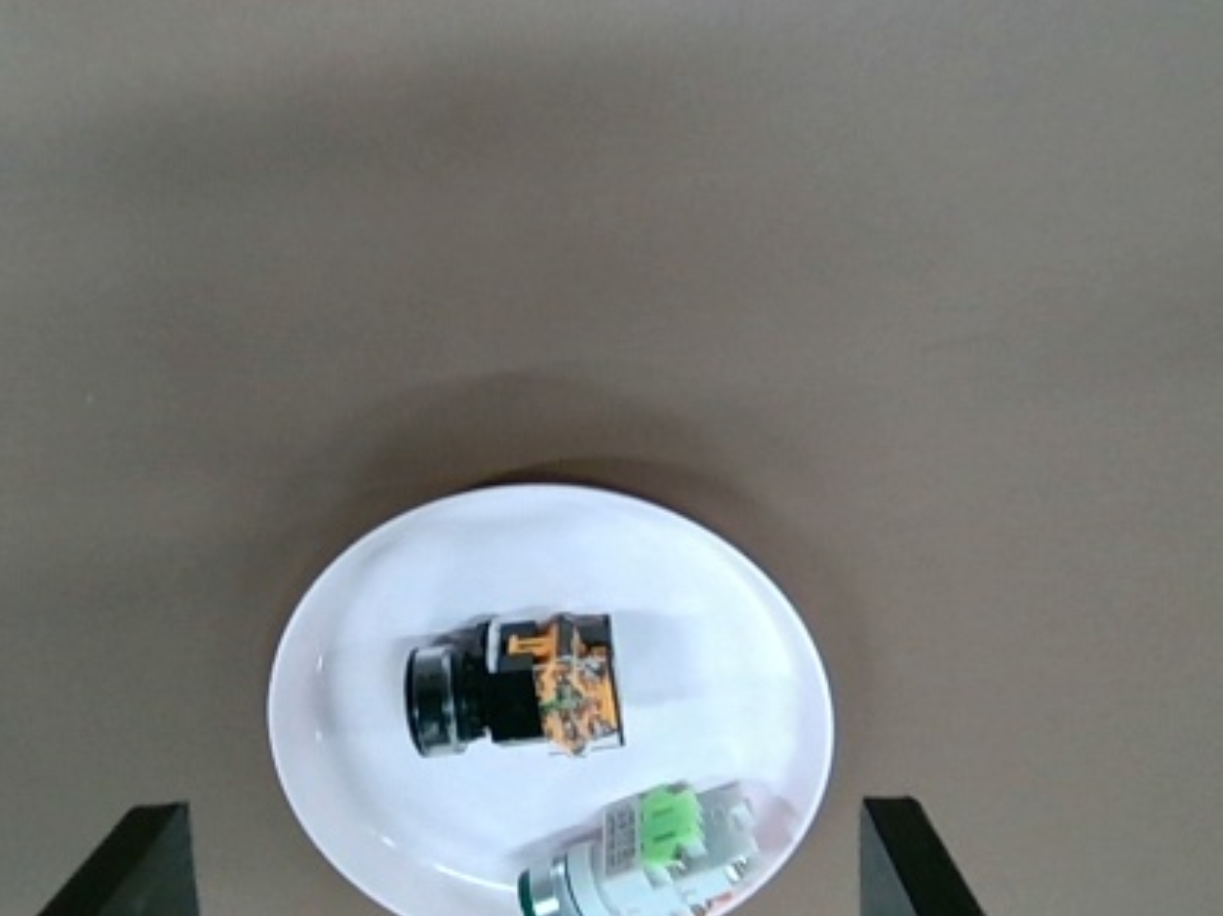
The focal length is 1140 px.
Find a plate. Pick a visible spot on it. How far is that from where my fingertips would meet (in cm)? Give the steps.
Where the fingertips would meet: pixel (525, 820), depth ≈ 16.4 cm
Plate: pixel (434, 835), depth ≈ 40.1 cm
Forward = object depth - fingertip depth = 40.1 - 16.4 = 23.7 cm
Right of the fingertips ≈ -4.8 cm
Down from the fingertips ≈ 9.2 cm
Total distance = √(forward² + right² + down²) = √(23.7² + (-4.8)² + 9.2²) = 25.9 cm
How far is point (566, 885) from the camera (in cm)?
38.3
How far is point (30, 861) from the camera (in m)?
0.418
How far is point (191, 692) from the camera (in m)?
0.390
